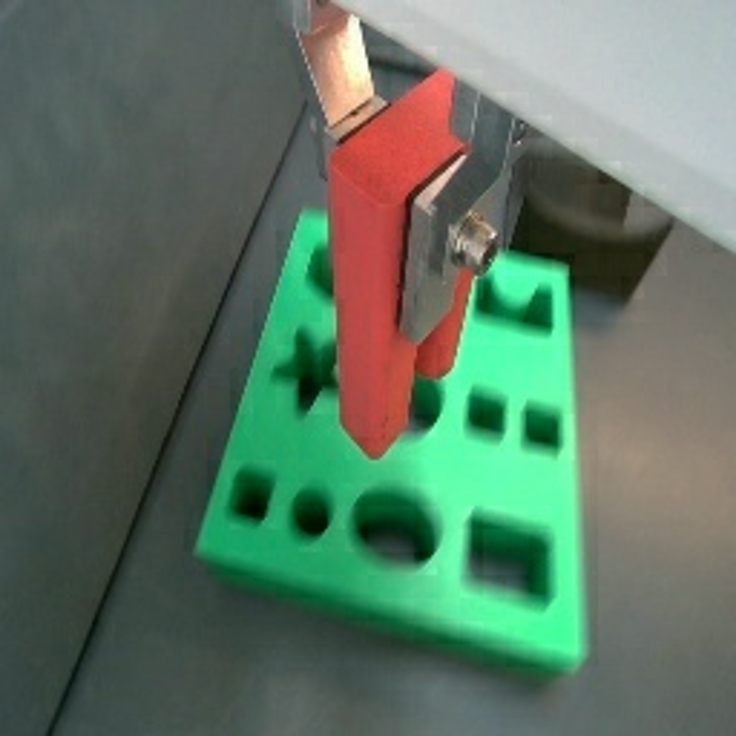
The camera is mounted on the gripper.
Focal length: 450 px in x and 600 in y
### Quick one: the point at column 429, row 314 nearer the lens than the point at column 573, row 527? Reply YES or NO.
YES.

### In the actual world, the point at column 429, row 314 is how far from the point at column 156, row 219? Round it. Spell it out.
Twelve inches.

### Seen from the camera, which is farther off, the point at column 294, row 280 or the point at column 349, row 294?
The point at column 294, row 280.

